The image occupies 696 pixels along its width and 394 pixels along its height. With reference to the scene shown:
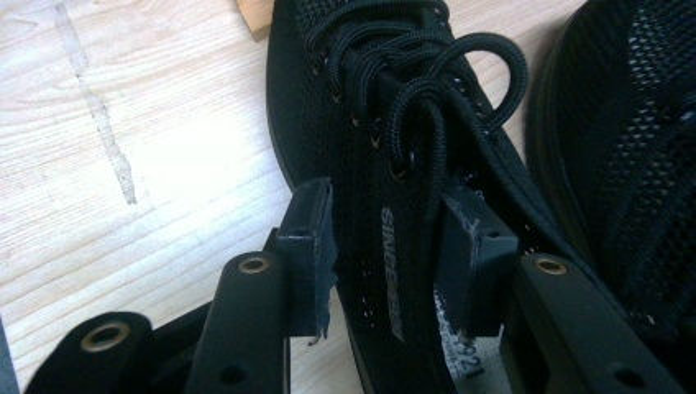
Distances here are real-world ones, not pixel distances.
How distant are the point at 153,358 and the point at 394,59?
98 millimetres

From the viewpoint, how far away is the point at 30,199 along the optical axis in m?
0.20

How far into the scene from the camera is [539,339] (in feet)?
0.20

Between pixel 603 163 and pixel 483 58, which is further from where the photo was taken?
pixel 483 58

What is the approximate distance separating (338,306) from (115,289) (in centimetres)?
11.8

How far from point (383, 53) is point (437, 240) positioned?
6.0 cm

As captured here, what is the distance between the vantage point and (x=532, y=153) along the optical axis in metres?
0.19

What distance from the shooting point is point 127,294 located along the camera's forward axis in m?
0.18

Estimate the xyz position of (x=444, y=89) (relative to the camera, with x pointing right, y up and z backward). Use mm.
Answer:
(25, 28, -93)

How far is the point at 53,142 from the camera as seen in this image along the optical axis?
0.680ft

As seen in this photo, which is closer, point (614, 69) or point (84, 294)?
point (614, 69)

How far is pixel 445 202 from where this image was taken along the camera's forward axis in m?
0.09

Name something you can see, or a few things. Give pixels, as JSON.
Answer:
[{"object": "looped laces", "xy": [427, 84]}]

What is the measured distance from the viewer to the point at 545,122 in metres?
0.18

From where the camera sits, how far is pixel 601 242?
151 millimetres

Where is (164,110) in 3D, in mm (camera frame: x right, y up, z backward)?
(-109, 52, -211)

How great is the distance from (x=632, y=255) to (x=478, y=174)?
9.2cm

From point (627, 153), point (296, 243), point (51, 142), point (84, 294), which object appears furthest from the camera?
point (51, 142)
